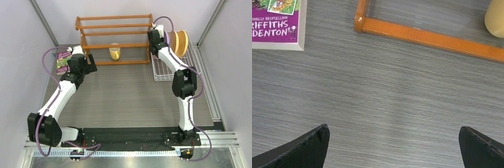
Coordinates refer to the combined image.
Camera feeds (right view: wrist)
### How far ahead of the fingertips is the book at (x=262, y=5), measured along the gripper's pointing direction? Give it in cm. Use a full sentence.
Along the gripper's pointing direction, the book at (x=262, y=5) lies ahead of the fingertips by 23.0 centimetres.

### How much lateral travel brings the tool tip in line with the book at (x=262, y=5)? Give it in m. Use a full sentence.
With respect to the gripper tips, the lateral displacement of the book at (x=262, y=5) is 0.197 metres left.

